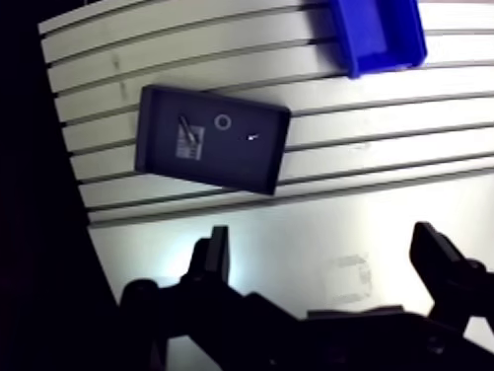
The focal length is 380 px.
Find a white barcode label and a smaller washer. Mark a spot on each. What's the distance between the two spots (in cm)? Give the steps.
White barcode label: pixel (189, 144), depth ~ 54.3 cm
Smaller washer: pixel (222, 120), depth ~ 53.1 cm
Gap across the image ~ 5.8 cm
Depth gap = 54.3 - 53.1 = 1.2 cm
Distance = sqrt(gap across the image**2 + depth gap**2) = sqrt(5.8**2 + 1.2**2) = 5.9 cm
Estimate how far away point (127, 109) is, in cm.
54.1
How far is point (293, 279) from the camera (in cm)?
61.7
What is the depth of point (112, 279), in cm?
63.3
